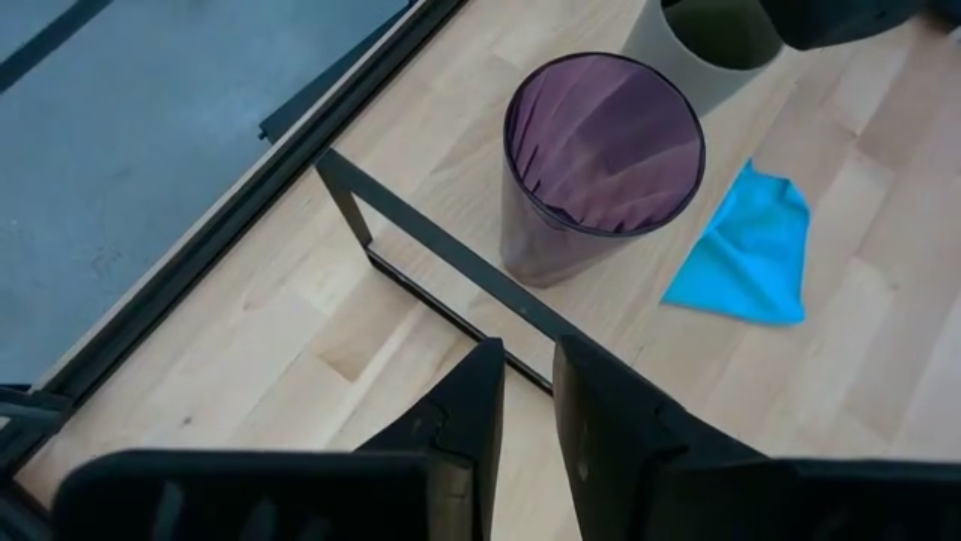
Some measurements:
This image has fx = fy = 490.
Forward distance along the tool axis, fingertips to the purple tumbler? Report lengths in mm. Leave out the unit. 171
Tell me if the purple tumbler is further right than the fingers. yes
